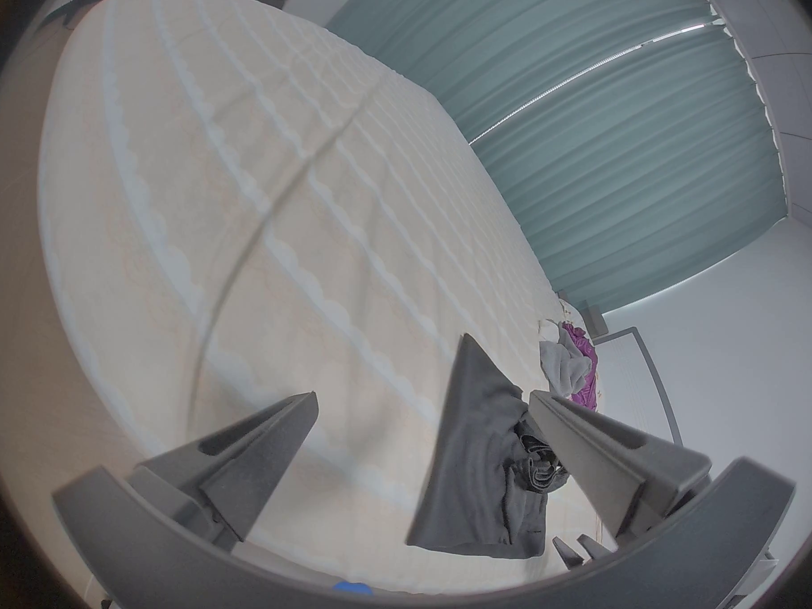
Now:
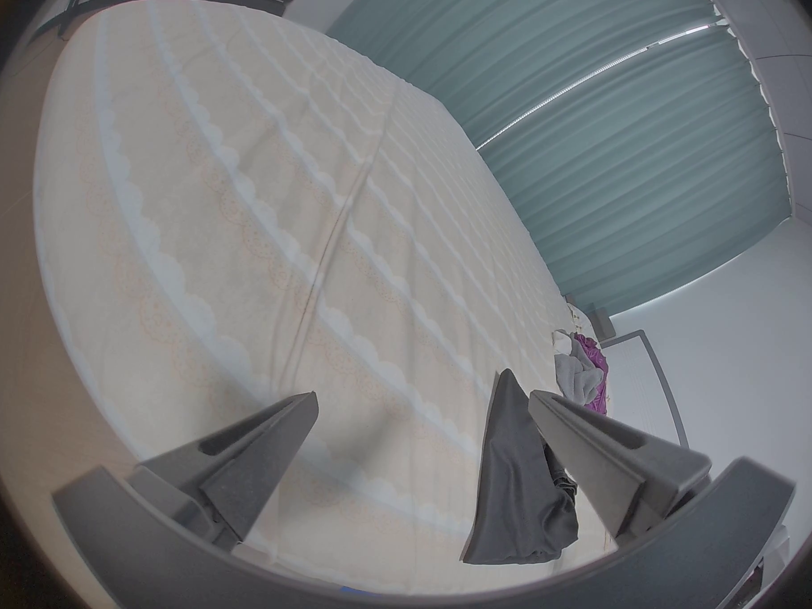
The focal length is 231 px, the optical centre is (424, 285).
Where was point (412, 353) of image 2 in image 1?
[364, 299]
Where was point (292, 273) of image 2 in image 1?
[244, 204]
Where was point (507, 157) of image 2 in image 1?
[499, 151]
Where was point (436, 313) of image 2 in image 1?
[397, 268]
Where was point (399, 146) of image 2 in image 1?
[378, 121]
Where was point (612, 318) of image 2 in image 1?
[605, 316]
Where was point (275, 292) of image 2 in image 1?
[224, 217]
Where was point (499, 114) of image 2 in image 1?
[492, 109]
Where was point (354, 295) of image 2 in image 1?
[305, 233]
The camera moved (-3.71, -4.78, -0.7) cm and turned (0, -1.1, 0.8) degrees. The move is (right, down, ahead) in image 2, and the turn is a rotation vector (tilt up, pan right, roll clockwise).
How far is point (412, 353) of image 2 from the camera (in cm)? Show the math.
Match in image 1: (364, 299)
Lens distortion: small
Corrected for the turn = (364, 299) rotated by (0, 1.1, -0.8) degrees = (369, 300)
Shift in y = 300 - 353 = -53 px
Pixels from centre = 300 - 285 = 15 px
Depth = (focal length · move down - pixels from centre · move ahead) / shift = (231 · (-4.78) - 15 · (-0.7)) / (-53) = (-1104.18 - (-10.5)) / (-53) = -1093.68 / (-53) = 20.6 cm
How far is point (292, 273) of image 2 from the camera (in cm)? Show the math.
Match in image 1: (244, 204)
Lens distortion: too large to triangulate
Depth by eye ≈ 14.4 cm
